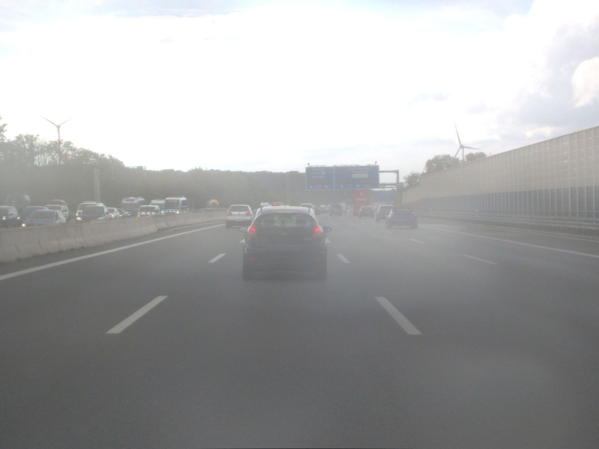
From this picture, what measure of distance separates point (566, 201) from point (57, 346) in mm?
67401

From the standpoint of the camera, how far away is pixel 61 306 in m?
18.1

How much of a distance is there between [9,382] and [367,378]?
3.05 metres

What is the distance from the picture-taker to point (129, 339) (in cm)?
1416

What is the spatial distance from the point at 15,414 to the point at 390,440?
277 cm

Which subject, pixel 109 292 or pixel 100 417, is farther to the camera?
pixel 109 292

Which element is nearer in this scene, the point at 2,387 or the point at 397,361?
the point at 2,387

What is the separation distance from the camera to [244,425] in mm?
8747

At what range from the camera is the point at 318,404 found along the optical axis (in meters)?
9.70

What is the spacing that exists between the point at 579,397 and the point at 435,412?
4.80ft

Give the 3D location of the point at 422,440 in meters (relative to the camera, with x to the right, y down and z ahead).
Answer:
(0.80, 1.40, 8.35)

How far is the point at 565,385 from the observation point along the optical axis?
35.4 feet

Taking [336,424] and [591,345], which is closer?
[336,424]

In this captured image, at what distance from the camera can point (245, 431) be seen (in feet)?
27.5

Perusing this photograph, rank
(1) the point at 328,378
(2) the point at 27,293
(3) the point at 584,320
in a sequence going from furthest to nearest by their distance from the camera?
(2) the point at 27,293, (3) the point at 584,320, (1) the point at 328,378

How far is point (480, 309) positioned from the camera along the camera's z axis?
18221mm

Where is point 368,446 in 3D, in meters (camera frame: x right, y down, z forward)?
(0.43, 1.37, 7.99)

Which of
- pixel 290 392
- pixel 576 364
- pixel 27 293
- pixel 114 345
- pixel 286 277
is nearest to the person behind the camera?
pixel 290 392

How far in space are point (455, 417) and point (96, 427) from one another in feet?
8.27

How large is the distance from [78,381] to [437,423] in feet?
11.0

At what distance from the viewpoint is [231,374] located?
11342 millimetres

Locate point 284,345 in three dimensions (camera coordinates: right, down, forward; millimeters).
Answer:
(-155, 1277, 13638)

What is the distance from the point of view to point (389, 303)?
63.5 feet
